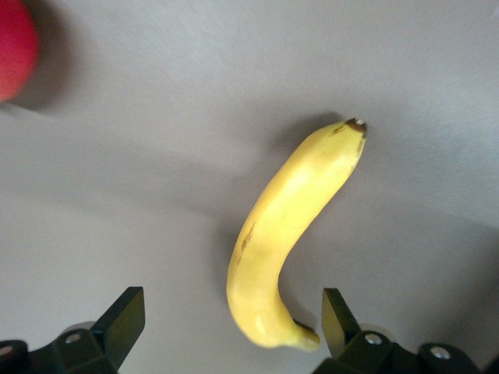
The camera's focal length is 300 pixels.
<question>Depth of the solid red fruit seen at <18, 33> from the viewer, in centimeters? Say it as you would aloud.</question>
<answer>seventeen centimetres</answer>
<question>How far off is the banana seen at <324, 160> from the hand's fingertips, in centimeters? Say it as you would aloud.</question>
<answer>ten centimetres</answer>
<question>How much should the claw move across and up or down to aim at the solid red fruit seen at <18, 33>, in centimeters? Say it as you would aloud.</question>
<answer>twelve centimetres left, fifteen centimetres up</answer>
